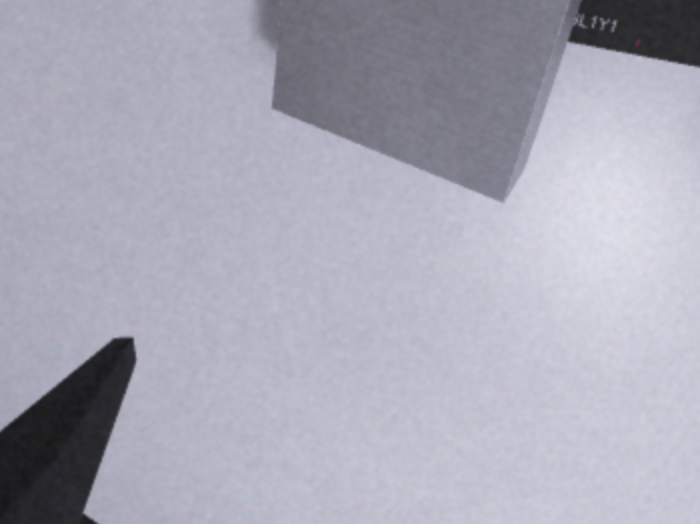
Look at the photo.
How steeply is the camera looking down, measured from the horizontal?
Approximately 48°
